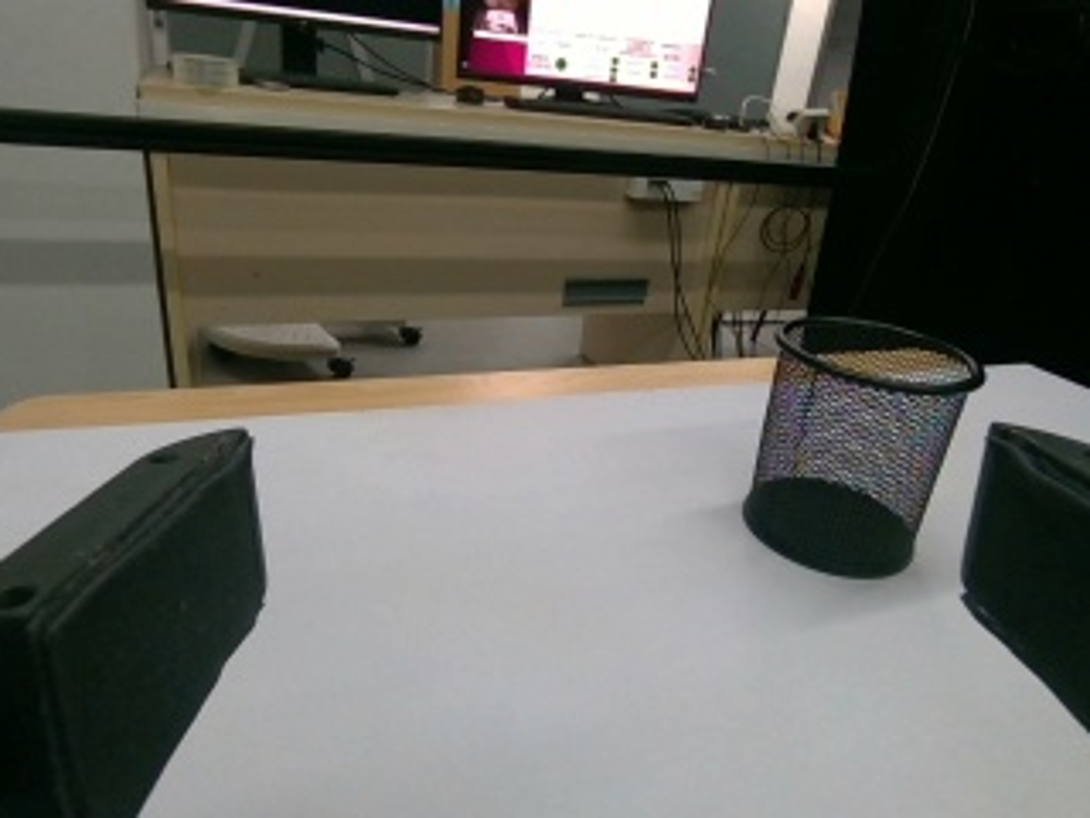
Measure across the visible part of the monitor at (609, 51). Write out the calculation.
Actual size ≈ 59.3 cm
Endpoints: (458, 51), (703, 51)
Apparent size = 703 - 458 = 245 px
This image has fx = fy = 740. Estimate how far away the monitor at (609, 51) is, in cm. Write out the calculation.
Distance from the camera = focal length × actual size / apparent size = 740 × 59.3 / 245 = 179.1 cm
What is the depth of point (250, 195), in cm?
131.1
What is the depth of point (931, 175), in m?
1.330
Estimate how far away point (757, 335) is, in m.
1.841
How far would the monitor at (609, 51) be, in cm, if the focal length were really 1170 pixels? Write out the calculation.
Distance from the camera = focal length × actual size / apparent size = 1170 × 59.3 / 245 = 283.2 cm
